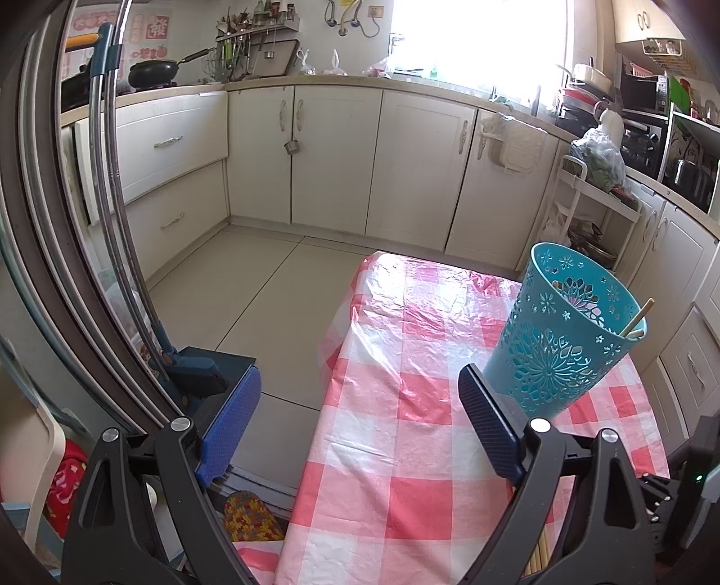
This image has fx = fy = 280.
Q: Tell me the distance from the camera to pixel 584,217.
A: roughly 86.3 cm
Q: Please identify which of pixel 159,415 and pixel 415,155 is nearest the camera.
A: pixel 159,415
Q: whether pixel 578,422 is farther from the viewer than pixel 470,209
(yes/no)
A: no
Q: Can you tell how far pixel 467,118 is from the camera?
A: roughly 84.6 cm
Q: Is pixel 393,412 more than 41 cm from where the picture was taken? (yes/no)
A: no
